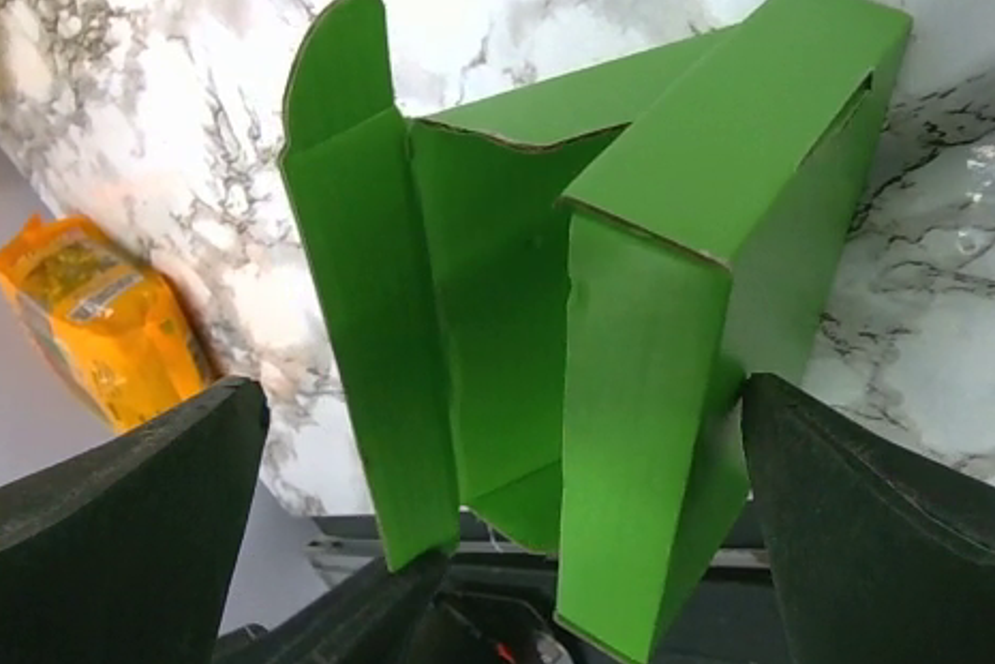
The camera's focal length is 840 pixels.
<question>I need to center on the green paper box at <606, 337>. Shift left or right?</question>
<answer>Right.</answer>
<question>camera to the green paper box at <606, 337> distance pls</question>
<answer>5.0 in.</answer>
